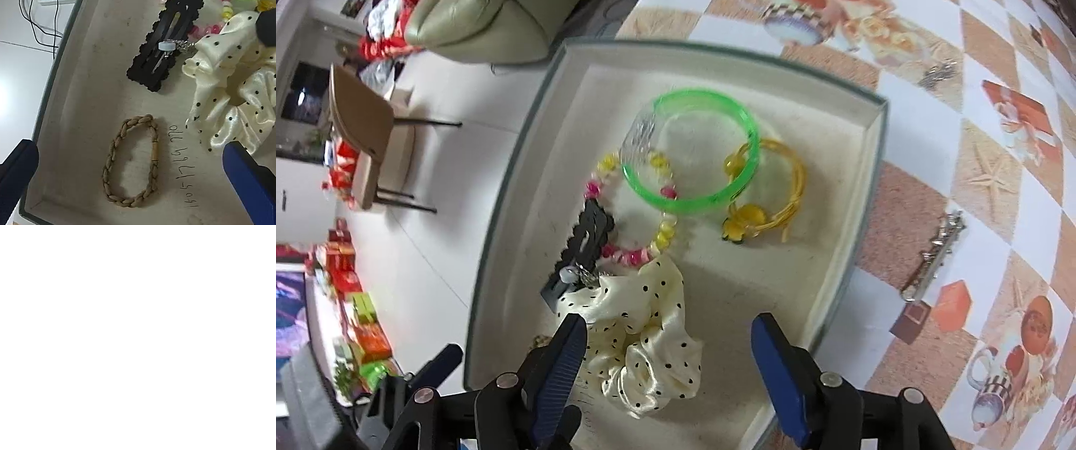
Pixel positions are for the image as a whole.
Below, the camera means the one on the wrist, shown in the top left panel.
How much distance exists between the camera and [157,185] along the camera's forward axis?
0.153 m

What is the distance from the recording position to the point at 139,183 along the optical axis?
153 mm

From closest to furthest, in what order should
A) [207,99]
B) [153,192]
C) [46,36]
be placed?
1. [207,99]
2. [153,192]
3. [46,36]

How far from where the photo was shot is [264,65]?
127 mm

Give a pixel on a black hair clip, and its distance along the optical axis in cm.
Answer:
(166, 41), 15.3 cm

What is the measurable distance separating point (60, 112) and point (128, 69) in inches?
2.32

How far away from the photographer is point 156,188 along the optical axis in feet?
0.500

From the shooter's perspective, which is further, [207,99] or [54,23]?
[54,23]

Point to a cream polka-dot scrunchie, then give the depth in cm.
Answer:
[242,91], 13.5 cm

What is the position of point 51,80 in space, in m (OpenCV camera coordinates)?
(-0.056, -0.019, 0.134)

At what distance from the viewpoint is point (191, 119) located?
5.53 inches

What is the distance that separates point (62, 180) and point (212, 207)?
0.113 metres

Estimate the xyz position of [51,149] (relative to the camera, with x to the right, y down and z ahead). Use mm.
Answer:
(-61, 28, 149)

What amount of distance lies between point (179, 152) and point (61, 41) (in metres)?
0.112

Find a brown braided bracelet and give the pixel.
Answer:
(108, 167)

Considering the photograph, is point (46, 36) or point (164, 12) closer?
point (164, 12)

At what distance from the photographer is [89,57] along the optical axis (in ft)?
0.548

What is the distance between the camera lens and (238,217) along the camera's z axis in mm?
149

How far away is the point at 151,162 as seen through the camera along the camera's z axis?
15.3 cm

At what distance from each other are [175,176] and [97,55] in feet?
0.357
